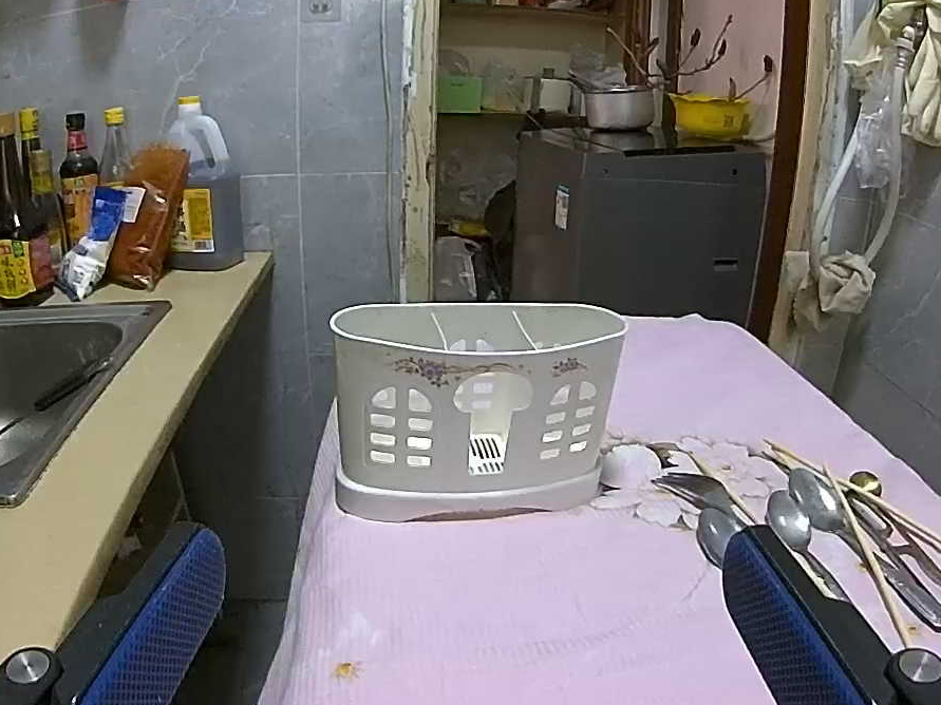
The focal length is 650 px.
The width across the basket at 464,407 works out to 17.5 cm.
